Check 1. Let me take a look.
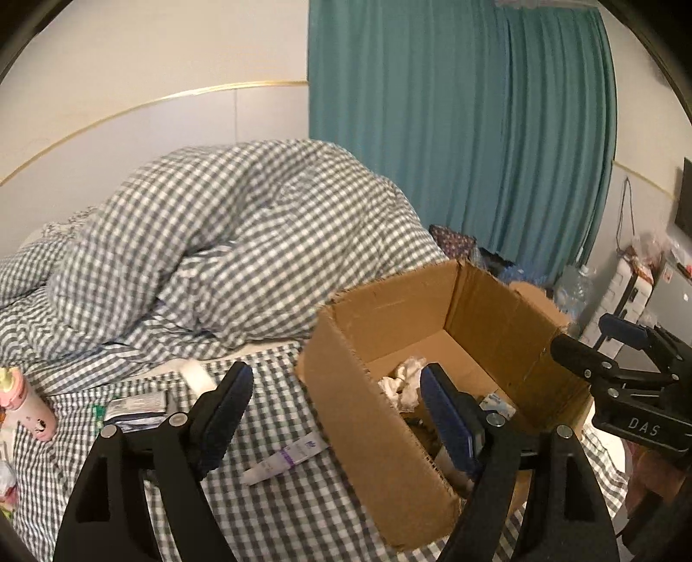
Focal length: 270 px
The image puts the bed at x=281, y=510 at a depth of 0.230 m.
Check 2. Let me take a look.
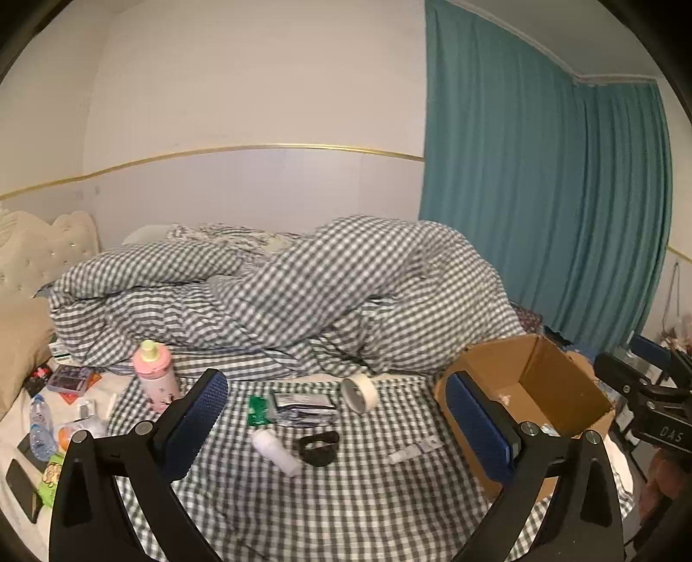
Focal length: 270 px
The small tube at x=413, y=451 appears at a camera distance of 0.397 m.
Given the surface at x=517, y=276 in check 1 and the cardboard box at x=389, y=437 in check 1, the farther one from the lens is the surface at x=517, y=276 in check 1.
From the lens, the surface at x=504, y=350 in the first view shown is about 0.332 m away.
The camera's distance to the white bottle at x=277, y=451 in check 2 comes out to 0.374 m.
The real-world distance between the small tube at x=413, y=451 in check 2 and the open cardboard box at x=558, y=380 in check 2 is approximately 0.355 m.
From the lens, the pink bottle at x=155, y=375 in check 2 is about 0.396 m away.
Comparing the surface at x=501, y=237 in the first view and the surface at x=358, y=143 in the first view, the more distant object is the surface at x=501, y=237 in the first view.
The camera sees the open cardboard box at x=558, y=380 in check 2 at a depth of 0.404 m.
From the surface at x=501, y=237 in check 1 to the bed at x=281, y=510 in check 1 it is 2.408 m.
